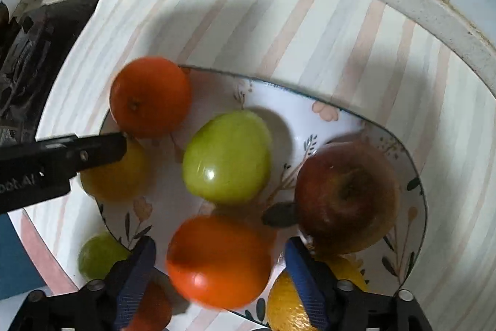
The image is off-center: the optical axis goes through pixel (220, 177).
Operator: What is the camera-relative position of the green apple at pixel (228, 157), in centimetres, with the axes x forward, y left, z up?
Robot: (11.8, -0.5, 1.2)
